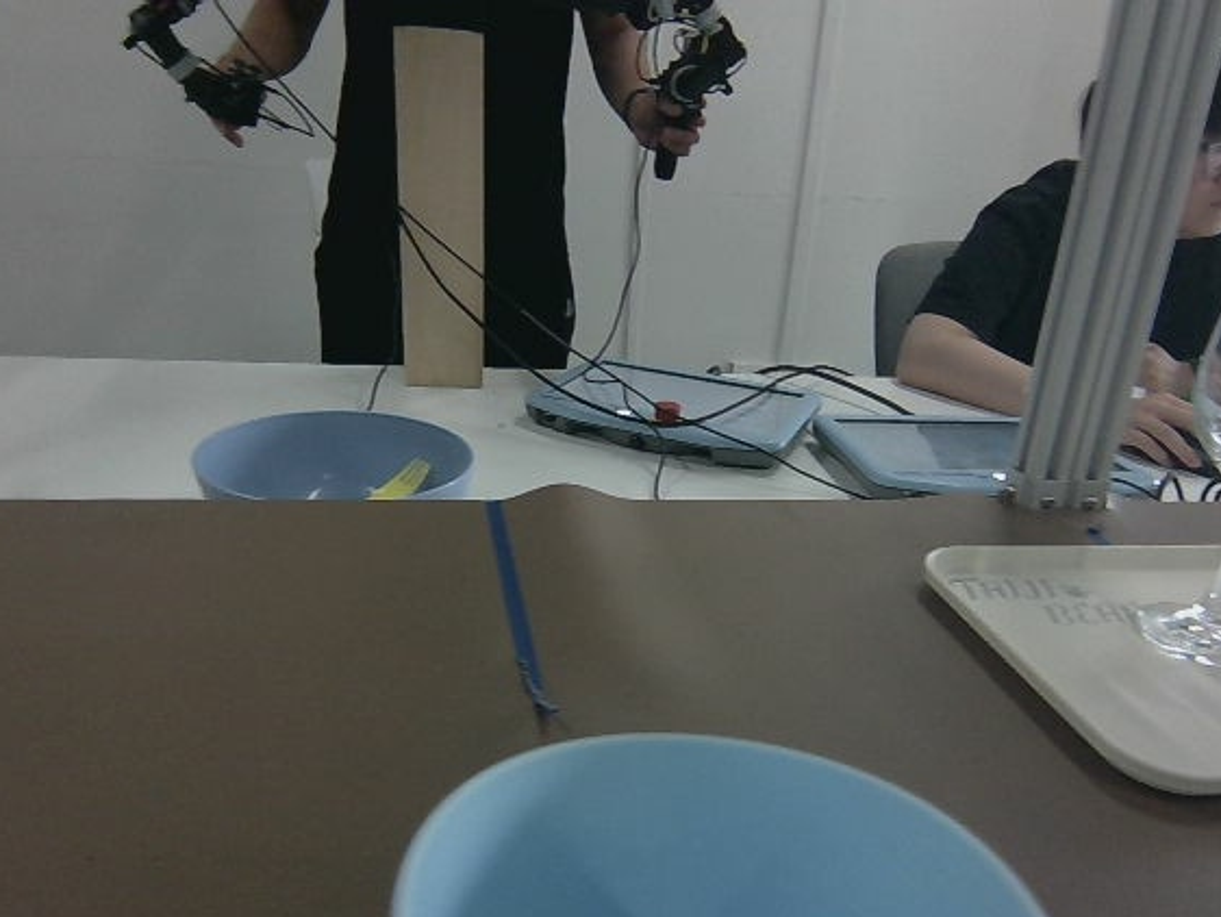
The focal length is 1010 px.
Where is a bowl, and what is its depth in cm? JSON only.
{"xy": [337, 455], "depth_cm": 80.6}
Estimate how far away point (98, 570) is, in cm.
53.3
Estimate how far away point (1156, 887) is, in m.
0.37
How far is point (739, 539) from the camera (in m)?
0.63
